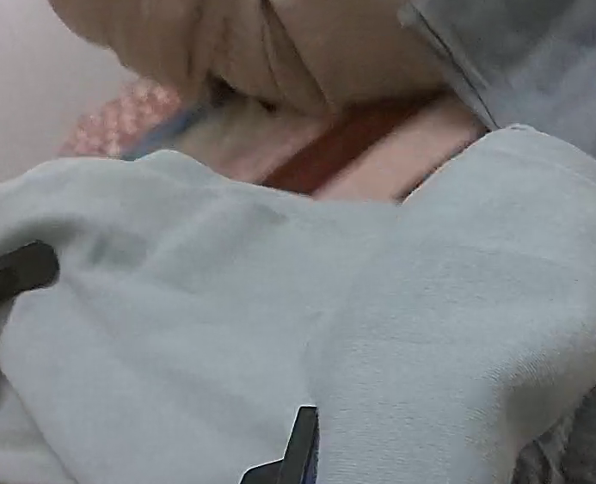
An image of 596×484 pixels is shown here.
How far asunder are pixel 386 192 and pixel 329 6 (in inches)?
5.80

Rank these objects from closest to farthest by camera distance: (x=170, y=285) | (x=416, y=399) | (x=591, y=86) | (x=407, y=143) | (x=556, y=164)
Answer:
(x=416, y=399) < (x=556, y=164) < (x=170, y=285) < (x=591, y=86) < (x=407, y=143)

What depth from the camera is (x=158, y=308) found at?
0.206 m

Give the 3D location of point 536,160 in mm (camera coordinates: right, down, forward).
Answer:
(66, -24, 138)

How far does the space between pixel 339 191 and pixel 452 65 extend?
11.6cm

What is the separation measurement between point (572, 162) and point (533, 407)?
0.271 feet

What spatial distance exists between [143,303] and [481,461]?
0.160 metres

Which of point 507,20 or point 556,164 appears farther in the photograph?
point 507,20

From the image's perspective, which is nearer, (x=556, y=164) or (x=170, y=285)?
(x=556, y=164)

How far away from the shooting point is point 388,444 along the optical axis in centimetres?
8.6

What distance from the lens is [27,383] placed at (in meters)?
0.192

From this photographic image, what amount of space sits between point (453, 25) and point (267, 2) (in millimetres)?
155

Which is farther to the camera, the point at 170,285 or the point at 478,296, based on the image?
the point at 170,285

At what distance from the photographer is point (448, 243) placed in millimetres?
121

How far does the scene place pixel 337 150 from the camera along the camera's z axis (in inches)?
15.86

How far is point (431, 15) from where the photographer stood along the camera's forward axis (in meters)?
0.309

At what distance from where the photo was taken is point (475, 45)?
1.018 feet

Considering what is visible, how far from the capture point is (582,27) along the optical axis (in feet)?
0.898

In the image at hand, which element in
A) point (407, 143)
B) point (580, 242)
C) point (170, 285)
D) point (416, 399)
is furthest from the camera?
point (407, 143)

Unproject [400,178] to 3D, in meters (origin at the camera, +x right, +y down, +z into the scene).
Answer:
(0.066, -0.042, 0.342)

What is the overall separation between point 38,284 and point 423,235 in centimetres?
17.0

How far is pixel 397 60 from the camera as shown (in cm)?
37.1

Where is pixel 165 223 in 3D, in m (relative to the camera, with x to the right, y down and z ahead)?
(-0.060, -0.009, 0.235)
